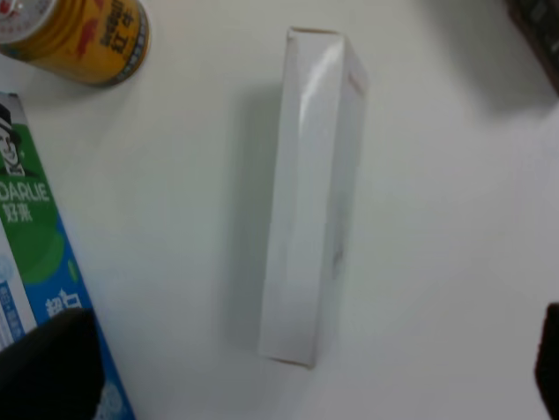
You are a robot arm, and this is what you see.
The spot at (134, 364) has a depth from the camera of 329 millimetres.
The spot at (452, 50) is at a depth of 294 millimetres.
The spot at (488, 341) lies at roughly 288 millimetres from the camera.
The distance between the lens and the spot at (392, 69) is 300 millimetres.
